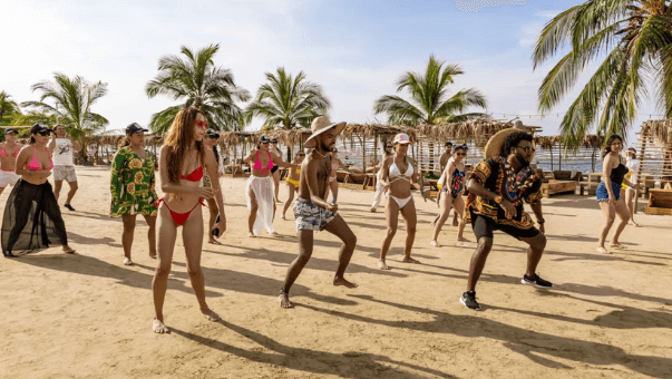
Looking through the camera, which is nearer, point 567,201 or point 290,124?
point 567,201

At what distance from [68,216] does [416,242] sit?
7717 millimetres

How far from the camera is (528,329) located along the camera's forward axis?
12.4ft

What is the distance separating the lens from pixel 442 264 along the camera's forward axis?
6.12 meters

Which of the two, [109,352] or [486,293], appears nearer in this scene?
[109,352]

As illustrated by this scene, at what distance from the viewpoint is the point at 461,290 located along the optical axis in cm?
492

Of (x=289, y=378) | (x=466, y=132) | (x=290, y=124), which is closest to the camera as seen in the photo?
(x=289, y=378)

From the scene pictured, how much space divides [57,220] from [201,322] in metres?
3.64

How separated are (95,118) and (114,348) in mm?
37253

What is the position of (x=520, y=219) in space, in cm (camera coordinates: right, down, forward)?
(179, 29, 433)

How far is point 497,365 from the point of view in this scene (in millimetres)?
3139

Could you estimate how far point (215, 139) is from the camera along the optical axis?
23.0 feet

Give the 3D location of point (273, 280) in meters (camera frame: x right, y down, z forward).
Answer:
(-0.73, 1.07, 5.35)

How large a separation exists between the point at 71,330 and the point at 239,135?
80.9 feet

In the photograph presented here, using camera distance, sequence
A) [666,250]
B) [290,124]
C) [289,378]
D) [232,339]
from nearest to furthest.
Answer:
[289,378] < [232,339] < [666,250] < [290,124]

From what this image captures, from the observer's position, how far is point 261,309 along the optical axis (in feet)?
14.1

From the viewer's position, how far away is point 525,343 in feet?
11.4

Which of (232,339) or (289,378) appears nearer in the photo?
(289,378)

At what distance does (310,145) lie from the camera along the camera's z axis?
169 inches

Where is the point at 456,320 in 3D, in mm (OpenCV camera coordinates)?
(1074, 1166, 3993)

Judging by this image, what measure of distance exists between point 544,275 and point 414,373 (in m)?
3.26

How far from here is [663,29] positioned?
46.5 feet

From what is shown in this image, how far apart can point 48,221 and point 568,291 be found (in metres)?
6.71
